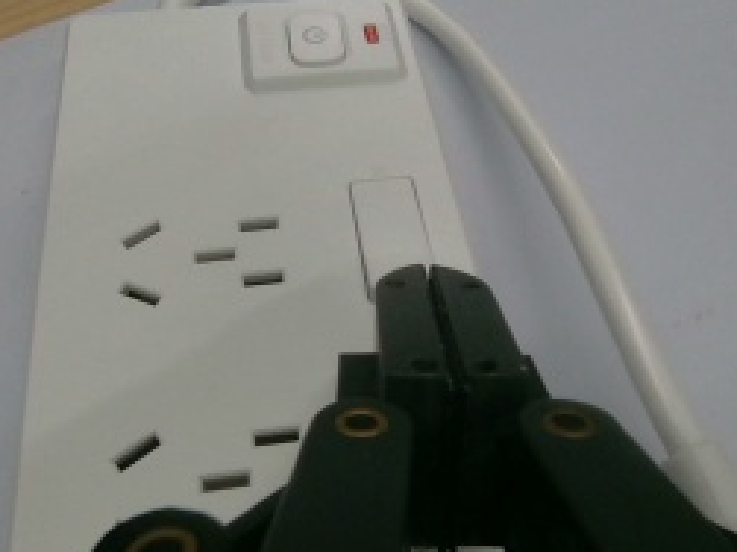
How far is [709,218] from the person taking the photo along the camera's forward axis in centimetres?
16.8

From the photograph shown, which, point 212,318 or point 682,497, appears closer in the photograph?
point 682,497

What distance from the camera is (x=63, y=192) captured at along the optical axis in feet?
0.430

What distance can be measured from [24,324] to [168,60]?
70 mm

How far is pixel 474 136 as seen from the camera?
7.03 inches

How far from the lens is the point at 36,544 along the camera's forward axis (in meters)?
0.096

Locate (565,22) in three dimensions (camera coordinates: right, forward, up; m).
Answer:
(0.063, 0.206, 0.082)

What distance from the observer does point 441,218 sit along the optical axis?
0.133 metres

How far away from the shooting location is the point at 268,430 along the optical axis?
10.8 cm

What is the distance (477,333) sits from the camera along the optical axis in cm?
8.6

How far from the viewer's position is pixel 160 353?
0.114 metres

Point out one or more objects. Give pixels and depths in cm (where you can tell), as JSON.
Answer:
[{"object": "small red light", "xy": [371, 33], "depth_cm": 15.8}, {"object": "switch button", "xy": [315, 39], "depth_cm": 15.4}, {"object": "small blank rectangle", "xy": [389, 233], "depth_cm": 13.0}, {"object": "white cable", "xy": [559, 183]}]

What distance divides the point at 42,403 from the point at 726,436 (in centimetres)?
13.8

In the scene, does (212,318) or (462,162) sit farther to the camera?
(462,162)

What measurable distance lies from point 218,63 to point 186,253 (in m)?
0.054

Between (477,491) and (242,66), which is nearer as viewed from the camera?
(477,491)

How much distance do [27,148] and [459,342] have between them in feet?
0.458

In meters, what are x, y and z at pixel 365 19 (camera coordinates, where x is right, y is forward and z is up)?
(-0.001, 0.161, 0.065)
